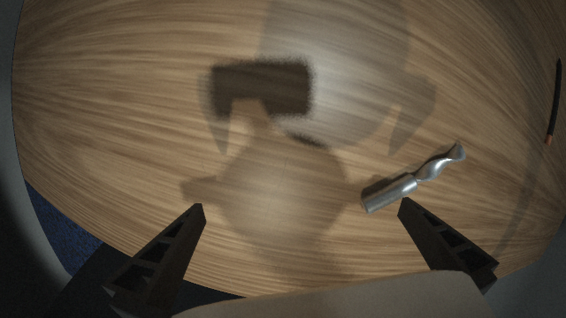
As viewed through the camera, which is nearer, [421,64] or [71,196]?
[421,64]

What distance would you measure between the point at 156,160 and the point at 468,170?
25.3 centimetres

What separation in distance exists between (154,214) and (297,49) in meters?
0.167

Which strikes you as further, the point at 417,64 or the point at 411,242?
the point at 411,242

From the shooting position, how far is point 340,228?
14.4cm

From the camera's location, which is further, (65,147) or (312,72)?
(65,147)

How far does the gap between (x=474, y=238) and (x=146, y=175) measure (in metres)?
0.348

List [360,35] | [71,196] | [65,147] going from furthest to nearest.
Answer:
[71,196], [65,147], [360,35]

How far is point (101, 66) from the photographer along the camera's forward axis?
103 millimetres

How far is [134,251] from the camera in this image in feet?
0.556

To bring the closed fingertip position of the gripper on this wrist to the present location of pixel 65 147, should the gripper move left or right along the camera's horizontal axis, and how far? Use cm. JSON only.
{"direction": "left", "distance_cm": 24.7}

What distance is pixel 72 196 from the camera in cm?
15.1

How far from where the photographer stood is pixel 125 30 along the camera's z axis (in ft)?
0.312

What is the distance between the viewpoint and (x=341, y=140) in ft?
0.395

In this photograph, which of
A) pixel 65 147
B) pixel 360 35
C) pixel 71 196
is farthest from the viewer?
pixel 71 196

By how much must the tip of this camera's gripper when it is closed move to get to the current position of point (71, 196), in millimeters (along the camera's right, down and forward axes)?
(-275, 20, 56)

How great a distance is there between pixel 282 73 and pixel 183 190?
0.106 meters

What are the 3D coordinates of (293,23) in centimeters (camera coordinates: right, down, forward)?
(0.6, -7.7, 9.7)

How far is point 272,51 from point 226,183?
0.290ft

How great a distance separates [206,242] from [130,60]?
155mm

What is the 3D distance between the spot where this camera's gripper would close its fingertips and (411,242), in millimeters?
130

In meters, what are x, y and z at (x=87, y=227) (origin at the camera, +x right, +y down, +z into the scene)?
(-0.253, 0.089, 0.167)

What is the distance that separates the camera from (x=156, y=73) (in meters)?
0.108

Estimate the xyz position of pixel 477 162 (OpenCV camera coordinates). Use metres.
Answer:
(0.171, 0.003, 0.121)

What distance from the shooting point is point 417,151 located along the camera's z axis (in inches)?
4.76

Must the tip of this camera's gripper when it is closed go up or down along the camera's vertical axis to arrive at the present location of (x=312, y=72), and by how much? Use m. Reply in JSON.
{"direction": "up", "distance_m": 0.075}

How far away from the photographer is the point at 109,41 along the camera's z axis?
0.097 m
